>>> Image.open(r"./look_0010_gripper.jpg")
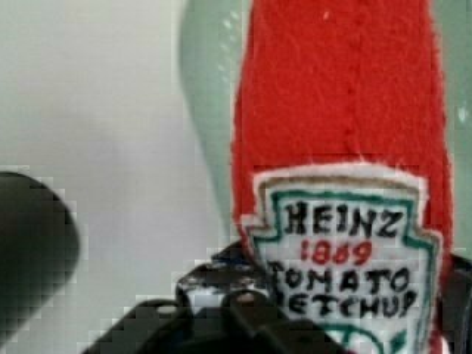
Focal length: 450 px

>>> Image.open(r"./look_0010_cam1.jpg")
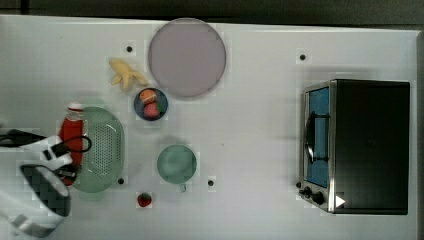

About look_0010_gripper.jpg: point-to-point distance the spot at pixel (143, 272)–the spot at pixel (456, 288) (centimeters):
24
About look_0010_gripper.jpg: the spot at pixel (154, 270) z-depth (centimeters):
33
